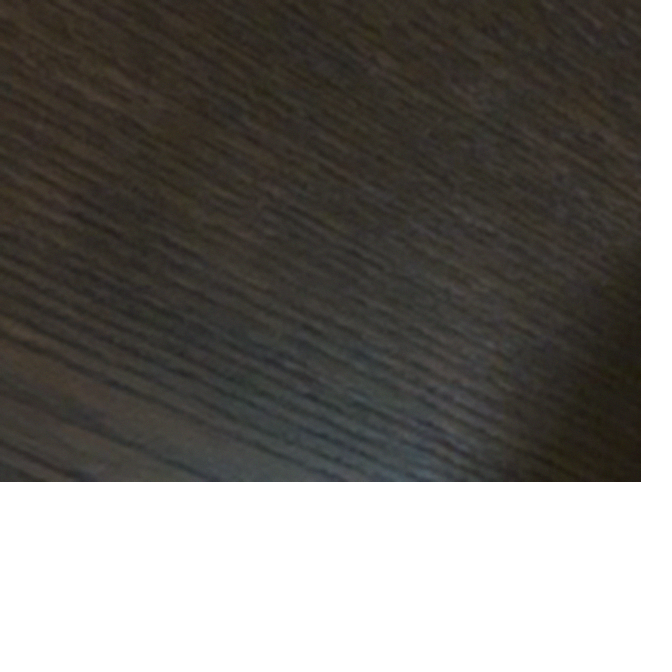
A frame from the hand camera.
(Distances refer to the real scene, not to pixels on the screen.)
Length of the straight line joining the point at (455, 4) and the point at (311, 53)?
about 2.3 centimetres
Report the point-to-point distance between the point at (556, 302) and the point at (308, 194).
about 4.5 centimetres
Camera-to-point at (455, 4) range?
about 14.9 centimetres
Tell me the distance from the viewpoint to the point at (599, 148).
about 16.1 centimetres
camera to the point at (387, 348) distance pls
about 15.9 centimetres
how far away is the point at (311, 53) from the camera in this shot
about 14.5 centimetres
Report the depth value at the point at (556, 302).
about 16.5 centimetres
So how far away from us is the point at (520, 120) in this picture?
about 15.6 centimetres
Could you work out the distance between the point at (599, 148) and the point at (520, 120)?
about 1.4 centimetres
